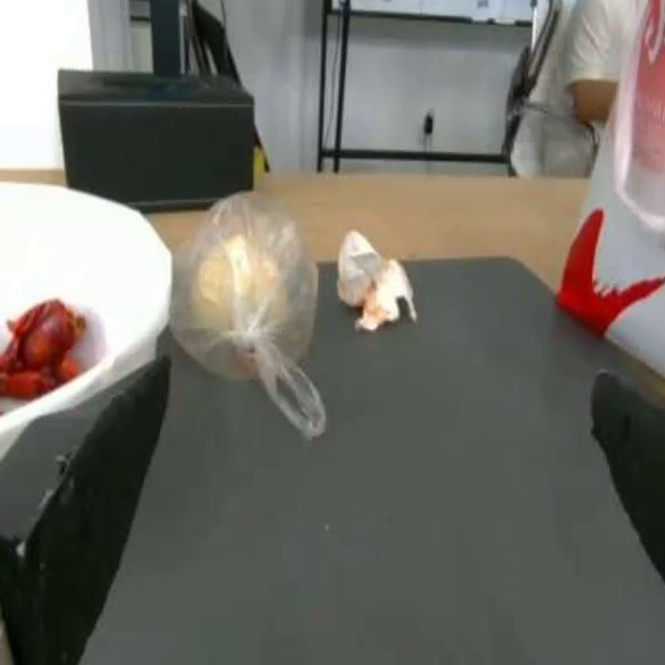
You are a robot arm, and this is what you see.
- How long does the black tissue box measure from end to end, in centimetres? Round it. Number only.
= 20
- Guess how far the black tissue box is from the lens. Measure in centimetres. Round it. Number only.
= 59
